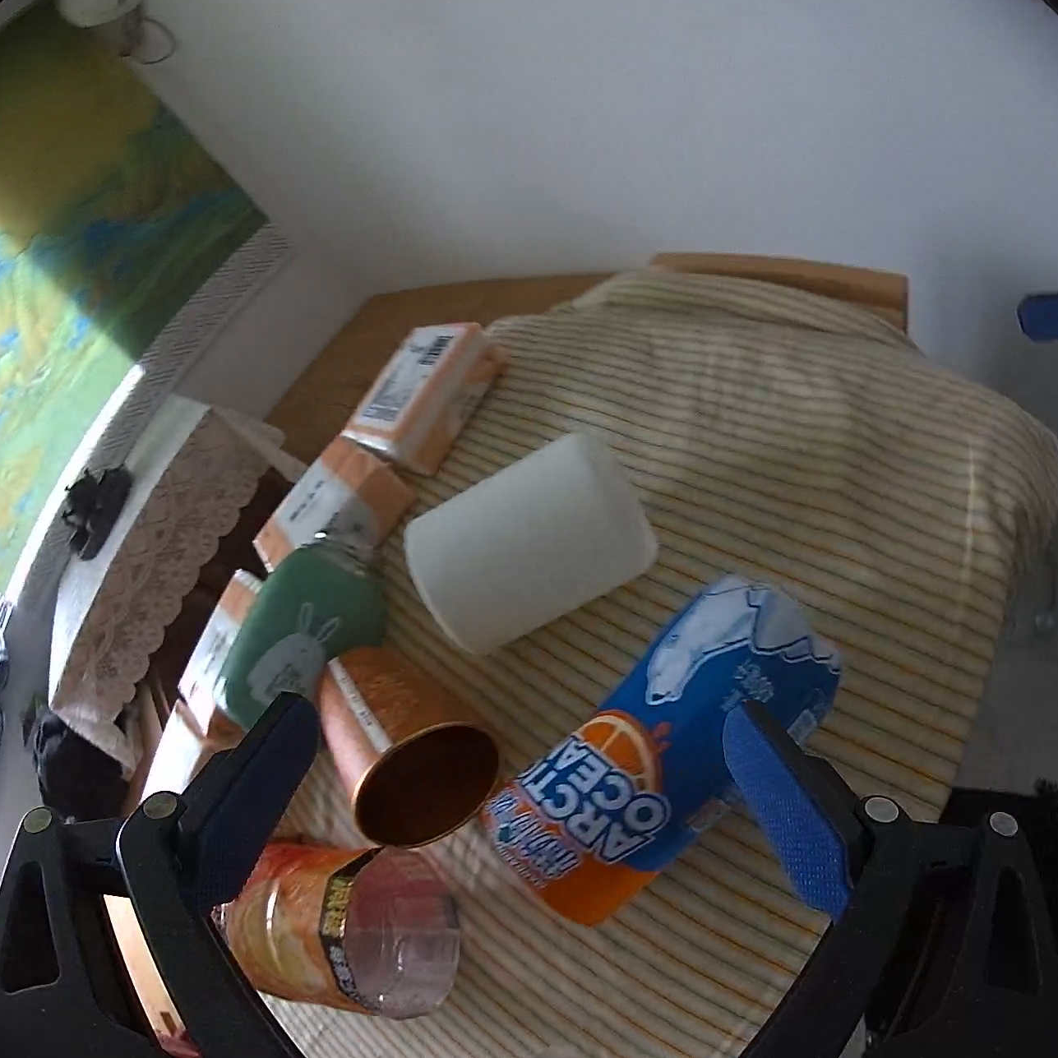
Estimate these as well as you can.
Q: Does the width of the white cup located at <547, 533> exceed 10 centimetres? Return JSON.
A: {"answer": false}
Q: The green flask located at <319, 607>: which way does the striped cloth located at <789, 444> have to move to get there, right or left? Return JSON.
A: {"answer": "left"}
Q: If the robot picked up the striped cloth located at <789, 444>, which horizontal direction would it need to carry it to reach the white cup located at <547, 533>? Return JSON.
A: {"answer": "left"}
Q: With respect to the picture, does the striped cloth located at <789, 444> head down or up to reach the green flask located at <319, 607>? Return JSON.
A: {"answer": "down"}
